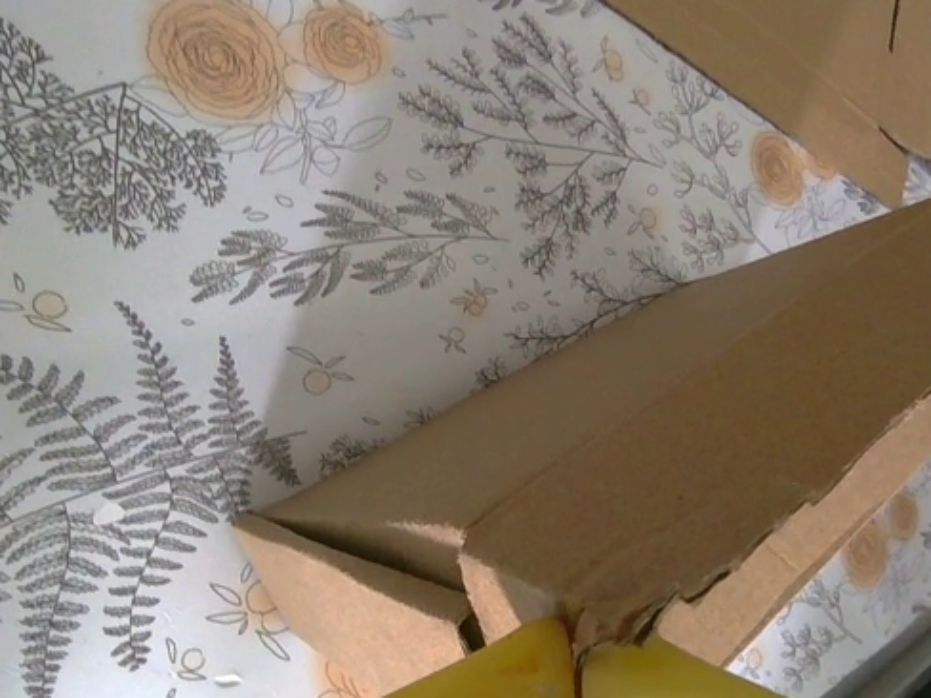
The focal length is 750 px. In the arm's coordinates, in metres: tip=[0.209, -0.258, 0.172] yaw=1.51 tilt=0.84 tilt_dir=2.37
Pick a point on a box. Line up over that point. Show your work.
Box: pixel (666, 473)
Where the gripper would land: (370, 602)
Error right in the image: about 0.013 m
Error up in the image: about 0.023 m
Image right, in the arm's axes = (cos(yaw), sin(yaw)) = (cos(1.51), sin(1.51)) = (0.061, 0.998)
Image up, in the arm's axes = (-sin(yaw), cos(yaw)) = (-0.998, 0.061)
Move = error right * image right + error up * image up = 0.013 * (0.061, 0.998) + 0.023 * (-0.998, 0.061) = (-0.022, 0.014) m
New position = tip + move = (0.209, -0.258) + (-0.022, 0.014) = (0.187, -0.244) m
Length of the move = sqrt((-0.022)^2 + 0.014^2) = 0.026 m
Already lined up (within 0.02 m)? 0.026 >= 0.02, so no
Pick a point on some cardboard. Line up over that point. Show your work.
Cardboard: pixel (832, 31)
Where the gripper would land: (370, 602)
Error right in the image: about 0.277 m
Error up in the image: about 0.269 m
Image right, in the arm's axes = (cos(yaw), sin(yaw)) = (cos(1.51), sin(1.51)) = (0.061, 0.998)
Image up, in the arm's axes = (-sin(yaw), cos(yaw)) = (-0.998, 0.061)
Move = error right * image right + error up * image up = 0.277 * (0.061, 0.998) + 0.269 * (-0.998, 0.061) = (-0.252, 0.293) m
New position = tip + move = (0.209, -0.258) + (-0.252, 0.293) = (-0.043, 0.035) m
Length of the move = sqrt((-0.252)^2 + 0.293^2) = 0.386 m
Already lined up (within 0.02 m)? 0.386 >= 0.02, so no
